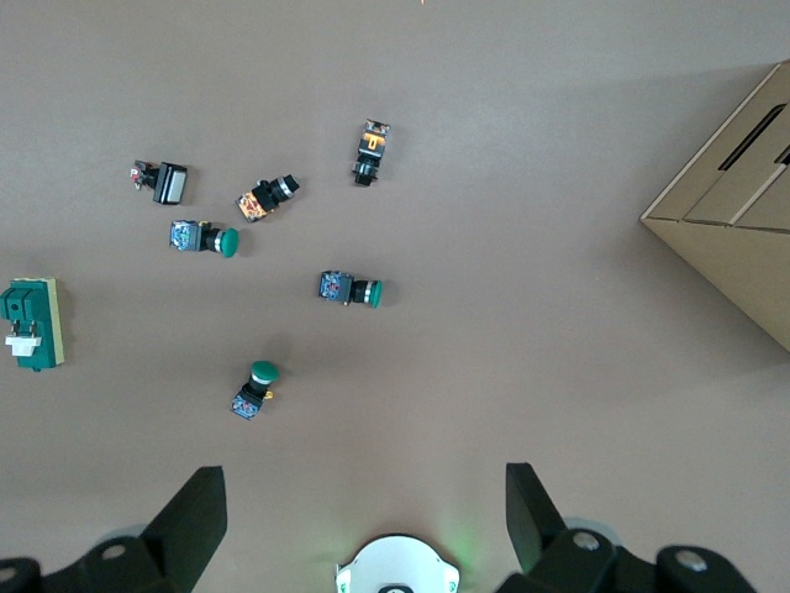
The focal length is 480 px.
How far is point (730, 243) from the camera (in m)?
0.477
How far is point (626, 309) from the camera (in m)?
0.645
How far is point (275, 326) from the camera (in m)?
0.654
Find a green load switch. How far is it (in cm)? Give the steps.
Pixel: (29, 303)
Endpoints: (26, 278), (36, 371)
Span in pixels = √((36 − 26)² + (371 − 278)²) = 94 px
Actual span ≈ 12.5 cm
Depth = focal length × actual span / span in pixels = 480 × 12.5 / 94 = 63.8 cm
